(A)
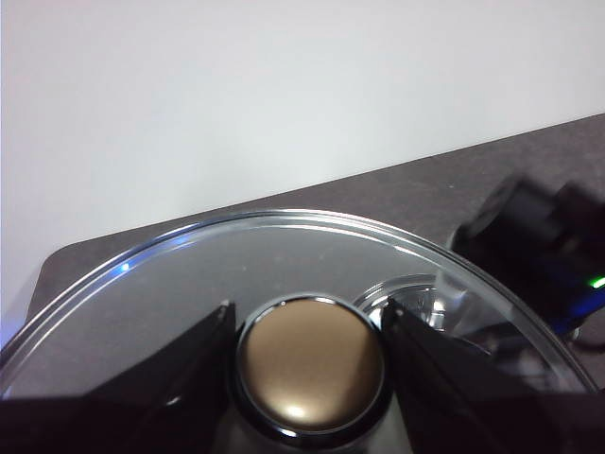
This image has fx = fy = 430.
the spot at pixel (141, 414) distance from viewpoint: 7.0 centimetres
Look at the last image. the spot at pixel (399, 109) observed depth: 90.6 centimetres
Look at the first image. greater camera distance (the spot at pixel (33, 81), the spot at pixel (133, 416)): the spot at pixel (33, 81)
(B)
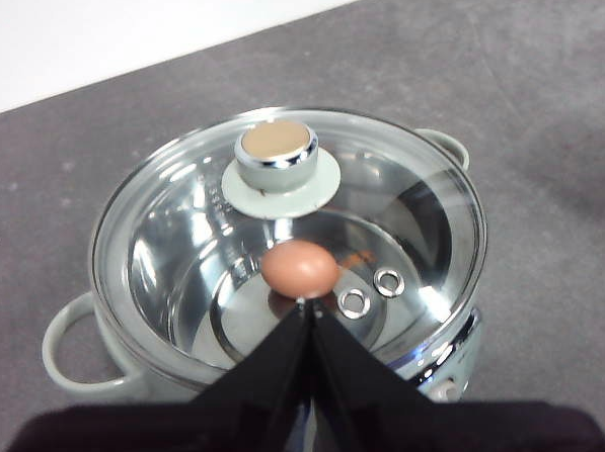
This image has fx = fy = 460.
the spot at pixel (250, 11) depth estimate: 78.1 centimetres
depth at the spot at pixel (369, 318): 33.0 centimetres
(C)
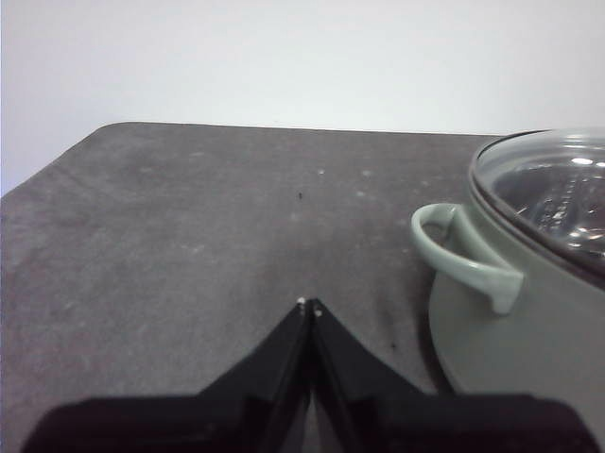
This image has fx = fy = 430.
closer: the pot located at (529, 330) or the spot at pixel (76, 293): the pot located at (529, 330)
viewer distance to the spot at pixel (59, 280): 36.8 centimetres
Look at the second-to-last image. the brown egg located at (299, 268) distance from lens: 29.4 centimetres
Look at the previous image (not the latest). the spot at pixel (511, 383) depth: 33.9 centimetres
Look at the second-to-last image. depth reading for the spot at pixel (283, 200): 25.2 centimetres
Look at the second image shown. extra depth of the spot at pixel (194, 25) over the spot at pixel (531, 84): 13.7 centimetres
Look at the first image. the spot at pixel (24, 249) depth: 86.4 centimetres
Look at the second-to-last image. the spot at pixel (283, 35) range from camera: 78.1 centimetres
